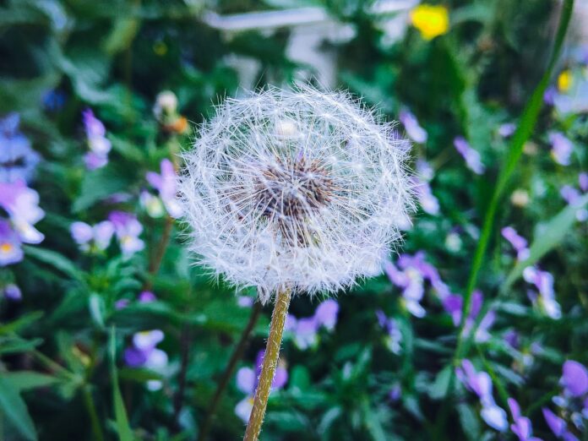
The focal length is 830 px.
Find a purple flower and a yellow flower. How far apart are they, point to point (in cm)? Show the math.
Purple flower: at (251, 385), depth ≈ 24.6 cm
Yellow flower: at (430, 20), depth ≈ 38.6 cm
Difference across the image ≈ 16.2 cm
Depth difference = 38.6 − 24.6 = 14.0 cm
Total distance = √(difference across the image² + depth difference²) = √(16.2² + 14.0²) = 21.4 cm
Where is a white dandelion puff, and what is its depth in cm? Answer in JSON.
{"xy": [296, 191], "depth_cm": 18.7}
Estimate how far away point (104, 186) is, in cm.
26.6
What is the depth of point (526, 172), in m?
0.328
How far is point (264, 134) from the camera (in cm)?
20.2
